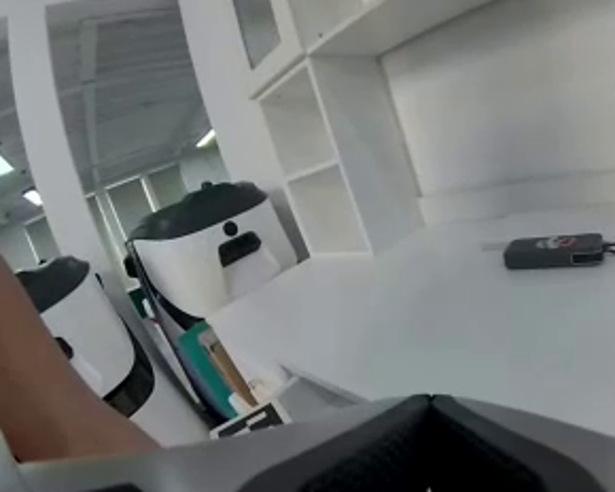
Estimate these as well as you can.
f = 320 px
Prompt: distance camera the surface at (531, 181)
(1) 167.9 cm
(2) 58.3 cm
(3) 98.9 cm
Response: 2

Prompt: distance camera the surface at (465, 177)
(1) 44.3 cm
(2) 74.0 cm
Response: 2

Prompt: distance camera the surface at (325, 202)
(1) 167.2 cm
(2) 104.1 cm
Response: 2

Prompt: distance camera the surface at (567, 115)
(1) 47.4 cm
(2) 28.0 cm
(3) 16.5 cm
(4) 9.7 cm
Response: 1

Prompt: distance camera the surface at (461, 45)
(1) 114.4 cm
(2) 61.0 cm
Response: 2

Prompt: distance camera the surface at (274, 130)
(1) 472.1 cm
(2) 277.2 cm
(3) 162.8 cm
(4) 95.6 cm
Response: 4

